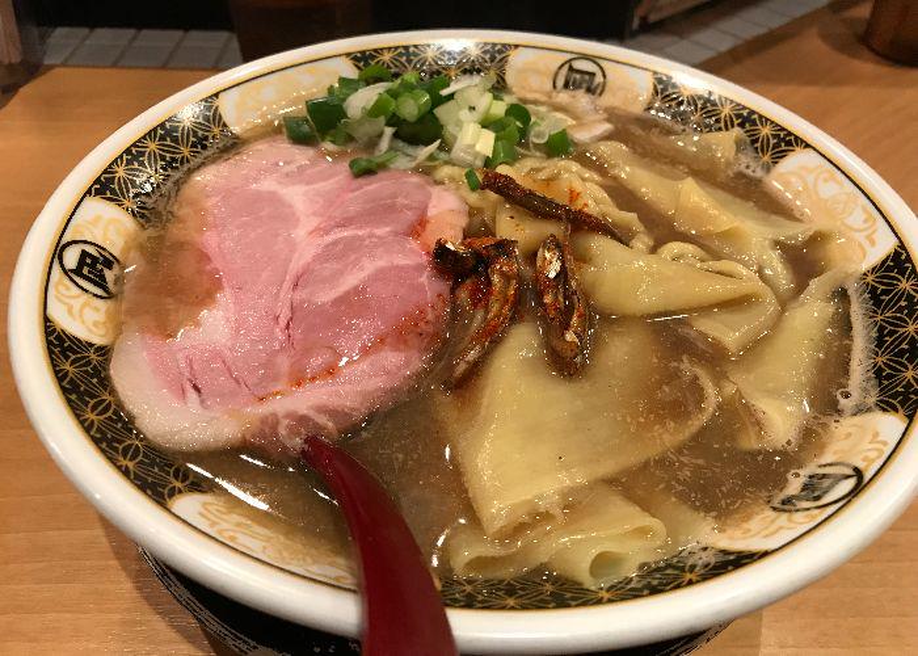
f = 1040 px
### please estimate depth for the pink pork slice
[mm]
About 257 mm.

### For my lab report, what is the width of the pink pork slice in mm?
About 93 mm.

